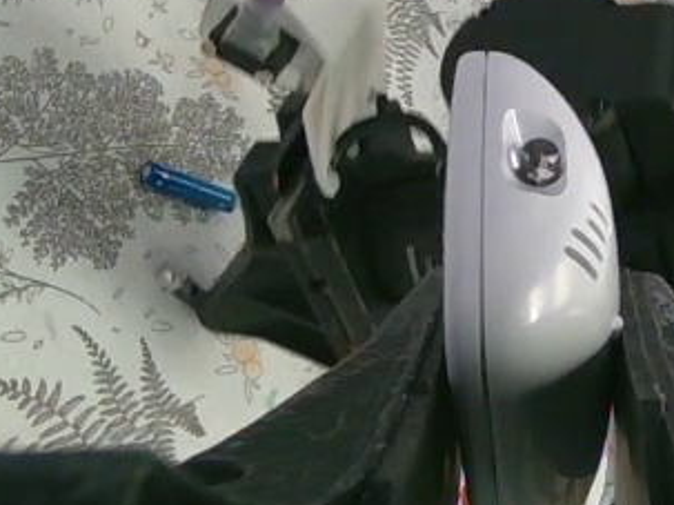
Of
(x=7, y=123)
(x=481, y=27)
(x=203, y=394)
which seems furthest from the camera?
(x=203, y=394)

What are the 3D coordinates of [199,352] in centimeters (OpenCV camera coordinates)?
(-5.5, 4.2, 43.6)

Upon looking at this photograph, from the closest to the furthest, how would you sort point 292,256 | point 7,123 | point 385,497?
point 385,497
point 292,256
point 7,123

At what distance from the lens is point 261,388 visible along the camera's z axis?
1.487 ft

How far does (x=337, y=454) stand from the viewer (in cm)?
8.3

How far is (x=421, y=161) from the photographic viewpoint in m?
0.34

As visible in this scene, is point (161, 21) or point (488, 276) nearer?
point (488, 276)

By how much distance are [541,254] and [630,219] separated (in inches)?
7.17

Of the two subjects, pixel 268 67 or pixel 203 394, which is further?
pixel 203 394

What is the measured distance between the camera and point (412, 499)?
0.09 meters

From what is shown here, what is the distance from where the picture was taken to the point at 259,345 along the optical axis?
457 mm

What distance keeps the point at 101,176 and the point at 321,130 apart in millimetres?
132

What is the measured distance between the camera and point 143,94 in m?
0.44

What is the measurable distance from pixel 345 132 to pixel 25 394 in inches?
6.10

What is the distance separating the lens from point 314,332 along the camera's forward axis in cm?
39.6

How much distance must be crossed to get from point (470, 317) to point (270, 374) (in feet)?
1.17

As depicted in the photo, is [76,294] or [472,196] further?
[76,294]

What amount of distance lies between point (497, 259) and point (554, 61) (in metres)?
0.15

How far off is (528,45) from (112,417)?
0.24 meters

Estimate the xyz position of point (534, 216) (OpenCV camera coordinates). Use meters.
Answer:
(0.022, -0.004, 0.106)

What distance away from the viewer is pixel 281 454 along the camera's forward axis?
8.4cm

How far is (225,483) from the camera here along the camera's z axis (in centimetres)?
7.5

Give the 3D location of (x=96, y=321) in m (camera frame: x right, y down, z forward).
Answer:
(-0.090, 0.026, 0.409)
